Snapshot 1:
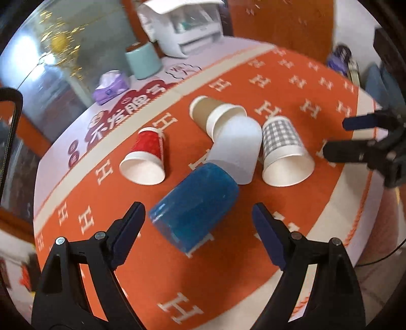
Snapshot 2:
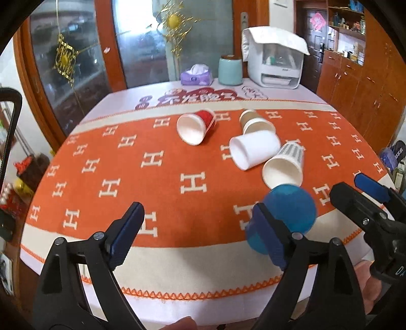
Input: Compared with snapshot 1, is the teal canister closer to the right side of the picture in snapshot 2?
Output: yes
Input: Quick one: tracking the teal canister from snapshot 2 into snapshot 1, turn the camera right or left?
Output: left
